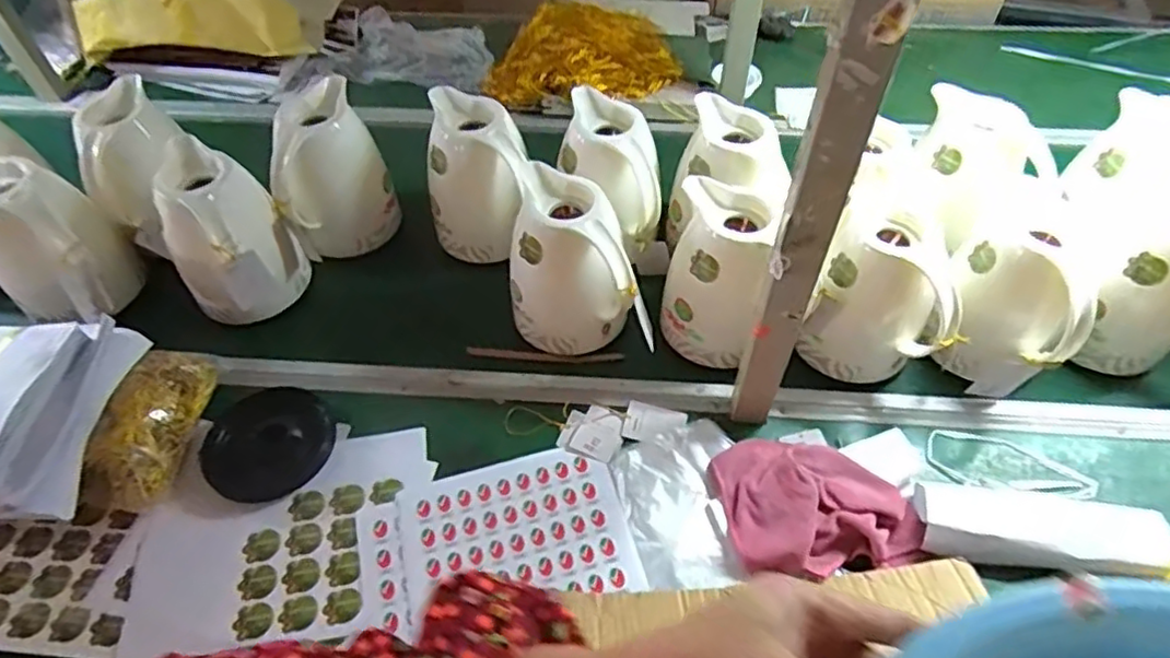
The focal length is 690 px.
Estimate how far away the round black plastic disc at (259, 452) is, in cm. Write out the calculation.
Endpoints: (199, 448), (333, 448)
True size ≈ 15.5 cm
Size in the image = 333 - 199 = 134 px
Distance from the camera = focal length · true size / size in the image = 690 · 15.5 / 134 = 79.8 cm
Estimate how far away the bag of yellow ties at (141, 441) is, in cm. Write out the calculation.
Endpoints: (178, 352), (107, 511)
True size ≈ 19.4 cm
Size in the image = √((178 - 107)² + (511 - 352)²) = 174 px
Distance from the camera = focal length · true size / size in the image = 690 · 19.4 / 174 = 76.9 cm
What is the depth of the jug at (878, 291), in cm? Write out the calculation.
Endpoints: (874, 198), (874, 383)
True size ≈ 22.5 cm
Size in the image = 383 - 198 = 185 px
Distance from the camera = focal length · true size / size in the image = 690 · 22.5 / 185 = 83.9 cm
